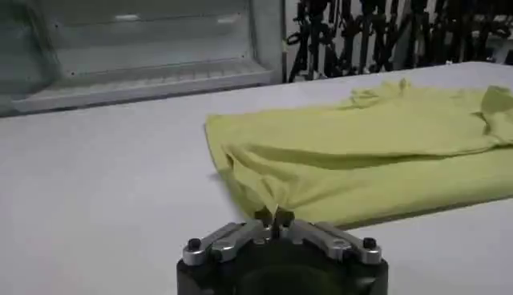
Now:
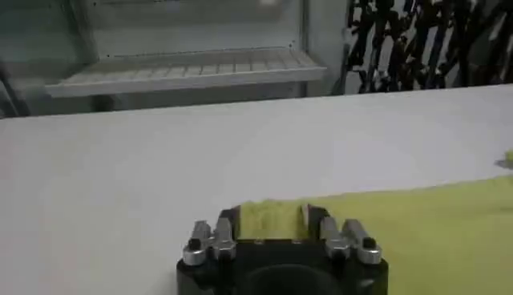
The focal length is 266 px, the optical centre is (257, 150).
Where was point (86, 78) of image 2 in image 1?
[53, 92]
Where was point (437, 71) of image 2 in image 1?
[366, 71]
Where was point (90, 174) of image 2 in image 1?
[80, 143]
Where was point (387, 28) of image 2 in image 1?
[321, 37]
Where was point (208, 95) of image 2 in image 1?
hidden
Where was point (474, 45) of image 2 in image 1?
[393, 49]
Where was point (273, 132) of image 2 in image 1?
[219, 109]
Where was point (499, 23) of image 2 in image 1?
[407, 31]
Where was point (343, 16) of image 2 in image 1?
[279, 28]
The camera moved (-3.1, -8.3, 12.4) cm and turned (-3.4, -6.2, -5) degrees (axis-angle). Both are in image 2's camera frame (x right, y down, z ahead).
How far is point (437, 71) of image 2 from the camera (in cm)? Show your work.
Match in image 1: (366, 71)
Lens distortion: small
With the camera's turn undone = (366, 71) rotated by (3.4, 6.2, 5) degrees = (412, 61)
Shift in x = 412 - 437 = -25 px
Pixels from centre = 412 - 257 = 155 px
Depth = (focal length * move right - pixels from centre * move ahead) / shift = (266 * (-3.1) - 155 * 12.4) / (-25) = (-824.6 - 1922) / (-25) = -2746.6 / (-25) = 109.9 cm
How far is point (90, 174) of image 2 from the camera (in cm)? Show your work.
Match in image 1: (80, 143)
Lens distortion: small
With the camera's turn undone = (80, 143) rotated by (3.4, 6.2, 5) degrees = (120, 115)
Shift in y = 115 - 174 = -59 px
Pixels from centre = 115 - 150 = -35 px
Depth = (focal length * move down - pixels from centre * move ahead) / shift = (266 * (-8.3) - (-35) * 12.4) / (-59) = (-2207.8 - (-434)) / (-59) = -1773.8 / (-59) = 30.1 cm
